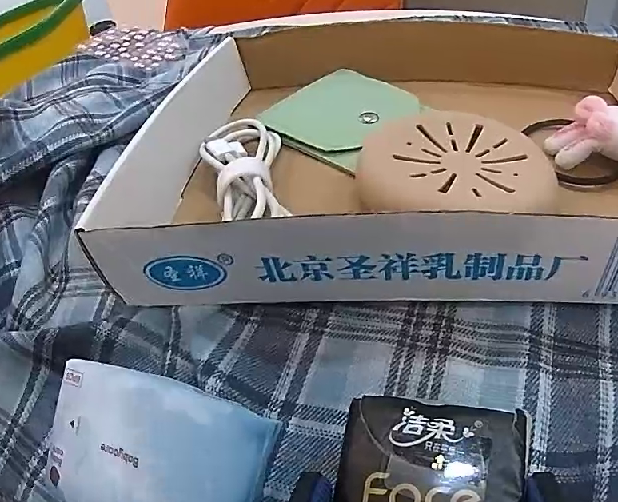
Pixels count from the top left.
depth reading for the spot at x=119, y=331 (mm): 173
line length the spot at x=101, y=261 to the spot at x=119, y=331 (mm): 27
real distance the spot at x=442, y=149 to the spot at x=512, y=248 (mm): 74
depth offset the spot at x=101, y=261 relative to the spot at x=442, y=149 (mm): -28
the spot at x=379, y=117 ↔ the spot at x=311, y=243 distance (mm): 122
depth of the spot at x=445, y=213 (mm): 128
